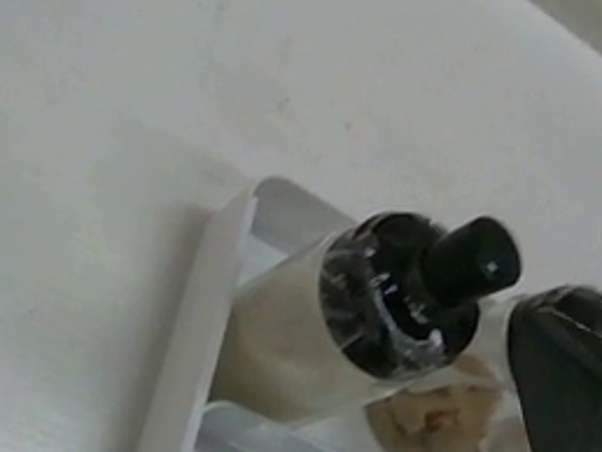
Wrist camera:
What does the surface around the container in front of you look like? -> It is a plain, pale whitish surface with a few faint marks.
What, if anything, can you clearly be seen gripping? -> Nothing clearly visible
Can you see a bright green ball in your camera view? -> No, there is no bright green ball in view.
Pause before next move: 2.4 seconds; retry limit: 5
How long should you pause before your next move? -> I should pause for 2.4 seconds.
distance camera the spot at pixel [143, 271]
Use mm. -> Depth: 384 millimeters.
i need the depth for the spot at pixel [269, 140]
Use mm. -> Its depth is about 455 millimeters.
